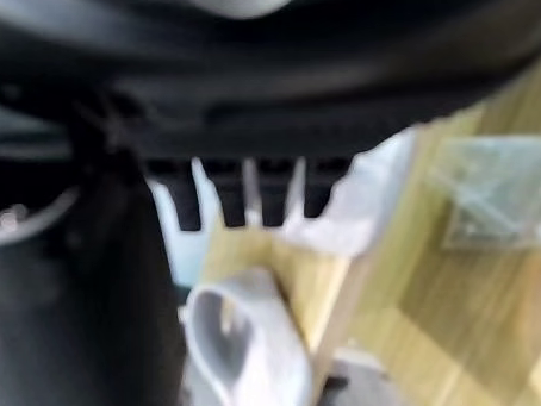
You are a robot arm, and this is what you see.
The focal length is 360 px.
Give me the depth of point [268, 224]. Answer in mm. 125 millimetres
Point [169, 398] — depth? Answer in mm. 81 millimetres
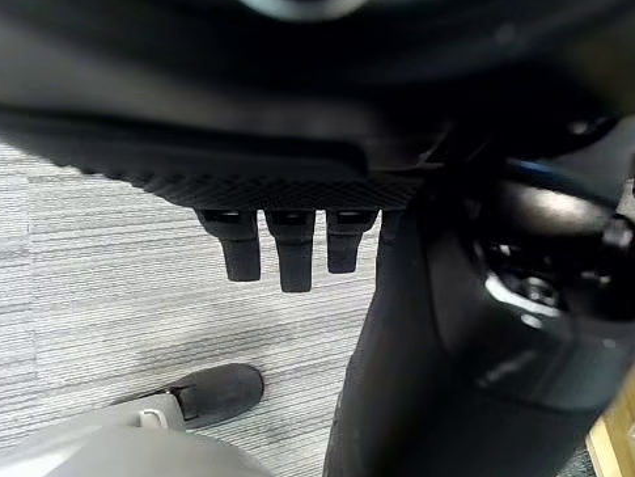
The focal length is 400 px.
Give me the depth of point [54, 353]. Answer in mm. 509 millimetres
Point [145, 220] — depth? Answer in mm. 558 millimetres
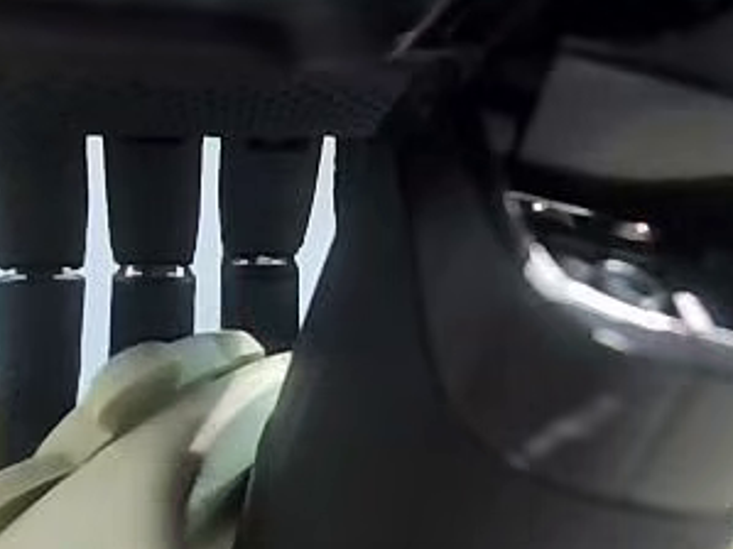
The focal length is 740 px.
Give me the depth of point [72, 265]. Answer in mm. 134 millimetres
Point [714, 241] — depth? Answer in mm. 69 millimetres
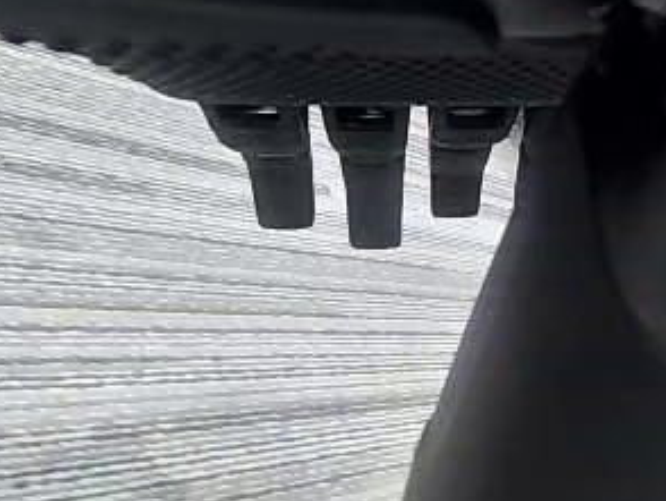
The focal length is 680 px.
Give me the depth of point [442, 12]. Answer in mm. 61 millimetres
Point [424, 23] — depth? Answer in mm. 63 millimetres
